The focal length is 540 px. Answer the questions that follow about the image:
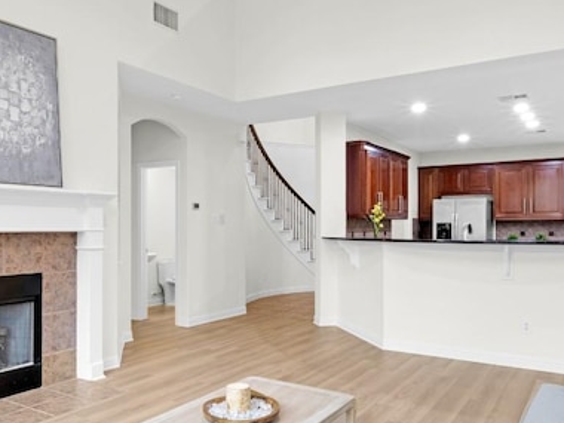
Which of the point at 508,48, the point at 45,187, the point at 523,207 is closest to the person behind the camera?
the point at 45,187

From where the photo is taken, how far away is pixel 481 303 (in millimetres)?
4994

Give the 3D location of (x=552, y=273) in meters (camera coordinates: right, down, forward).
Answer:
(2.31, 0.54, 4.73)

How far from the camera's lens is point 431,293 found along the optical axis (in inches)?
206

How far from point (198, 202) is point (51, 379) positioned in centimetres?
305

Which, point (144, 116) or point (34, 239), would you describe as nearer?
point (34, 239)

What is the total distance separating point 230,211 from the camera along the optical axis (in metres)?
7.15

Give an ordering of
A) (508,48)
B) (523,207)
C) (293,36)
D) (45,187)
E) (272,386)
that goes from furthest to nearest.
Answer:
(523,207) > (293,36) > (508,48) > (45,187) > (272,386)

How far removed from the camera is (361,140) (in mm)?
7595

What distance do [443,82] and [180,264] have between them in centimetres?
355

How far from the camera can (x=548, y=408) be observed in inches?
94.1

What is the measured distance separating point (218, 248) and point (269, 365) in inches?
101

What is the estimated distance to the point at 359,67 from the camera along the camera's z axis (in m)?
5.31

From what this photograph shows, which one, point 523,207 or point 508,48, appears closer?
point 508,48

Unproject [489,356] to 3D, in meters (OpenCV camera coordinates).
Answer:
(1.86, 1.32, 4.91)

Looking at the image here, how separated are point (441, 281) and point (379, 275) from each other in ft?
2.03

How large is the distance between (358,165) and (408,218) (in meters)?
2.52

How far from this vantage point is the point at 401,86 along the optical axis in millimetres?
5513

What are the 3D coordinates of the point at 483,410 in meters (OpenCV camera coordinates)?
(1.34, 1.33, 3.61)

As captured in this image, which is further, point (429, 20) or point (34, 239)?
point (429, 20)

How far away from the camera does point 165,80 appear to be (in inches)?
205

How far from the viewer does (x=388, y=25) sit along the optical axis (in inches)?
203

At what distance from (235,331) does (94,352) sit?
85.0 inches
